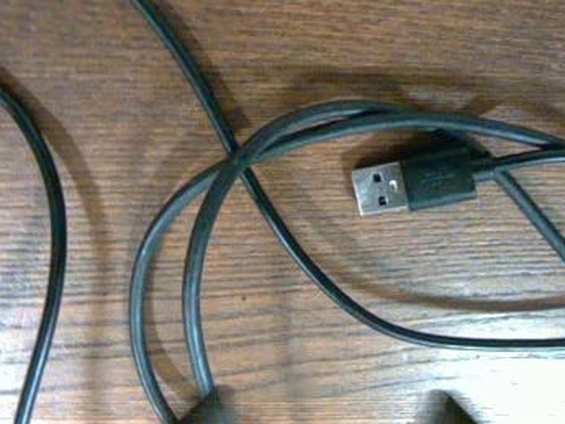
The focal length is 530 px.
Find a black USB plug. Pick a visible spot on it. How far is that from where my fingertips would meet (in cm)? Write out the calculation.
Where the fingertips would meet: pixel (334, 415), depth: about 9.5 cm
Black USB plug: pixel (416, 184), depth: about 13.4 cm
Ahead = object depth - fingertip depth = 13.4 - 9.5 = 3.9 cm
Right of the fingertips: about 2.0 cm
Down from the fingertips: about -4.4 cm
Straight-line distance = sqrt(ahead^2 + right^2 + down^2) = sqrt(3.9^2 + 2.0^2 + (-4.4)^2) = 6.2 cm
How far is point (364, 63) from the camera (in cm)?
13.0
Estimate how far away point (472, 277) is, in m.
0.154
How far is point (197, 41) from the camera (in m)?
0.124
